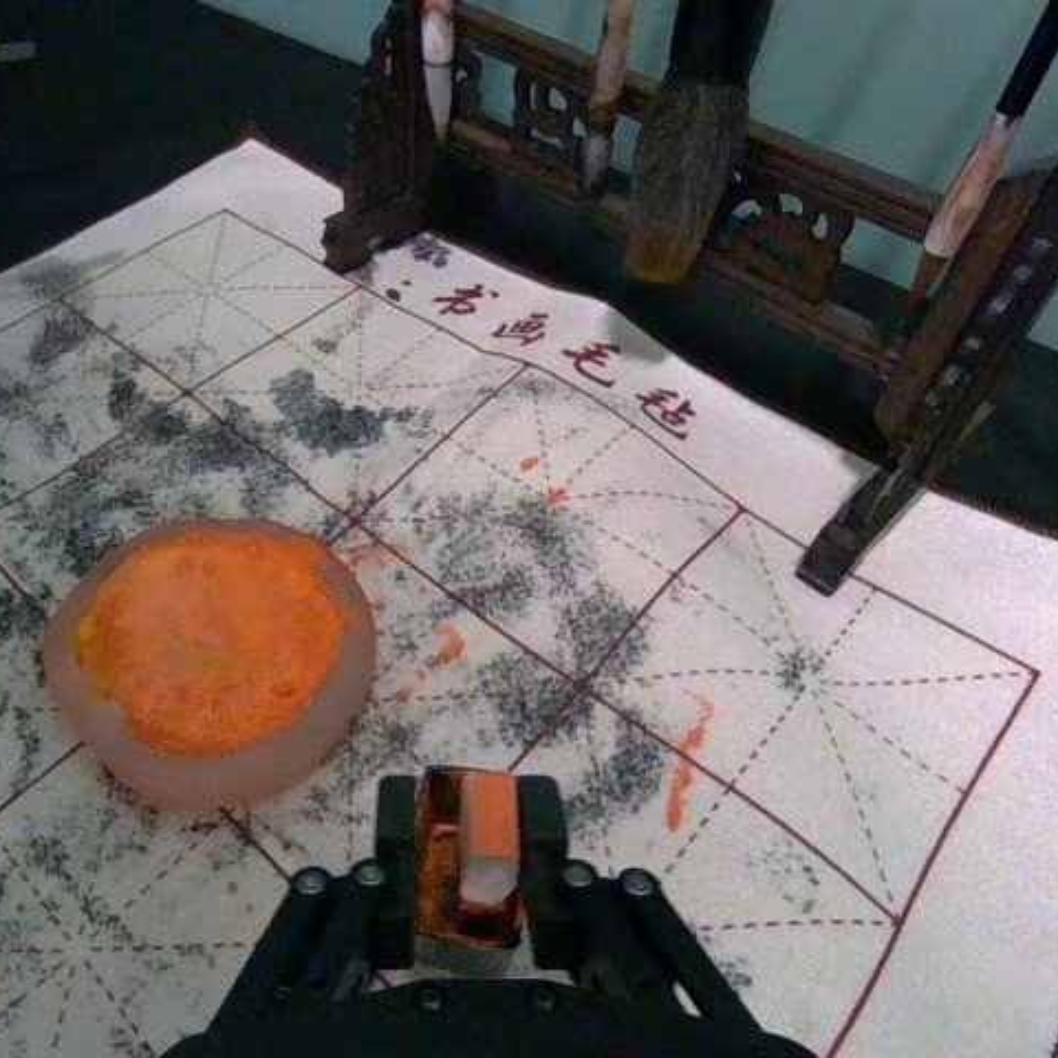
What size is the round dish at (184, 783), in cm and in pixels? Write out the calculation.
Physical size ≈ 9.0 cm
Edges: (102, 757), (333, 556)
Apparent size = √((333 − 102)² + (757 − 556)²) = 306 px
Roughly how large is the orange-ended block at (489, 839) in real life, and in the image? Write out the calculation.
Physical size ≈ 2.3 cm
Edges: (489, 772), (489, 907)
Apparent size = 907 − 772 = 135 px
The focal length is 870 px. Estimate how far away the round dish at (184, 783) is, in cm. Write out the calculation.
Distance = focal length × physical size / apparent size = 870 × 9.0 / 306 = 25.6 cm
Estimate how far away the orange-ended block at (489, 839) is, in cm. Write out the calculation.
Distance = focal length × physical size / apparent size = 870 × 2.3 / 135 = 14.8 cm
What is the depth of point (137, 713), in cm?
24.6
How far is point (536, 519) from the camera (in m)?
0.301
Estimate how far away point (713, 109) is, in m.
0.249
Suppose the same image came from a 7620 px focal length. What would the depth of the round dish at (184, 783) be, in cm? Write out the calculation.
Distance = focal length × physical size / apparent size = 7620 × 9.0 / 306 = 224.1 cm
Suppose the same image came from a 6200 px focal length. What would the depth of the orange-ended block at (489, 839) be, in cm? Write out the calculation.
Distance = focal length × physical size / apparent size = 6200 × 2.3 / 135 = 105.6 cm
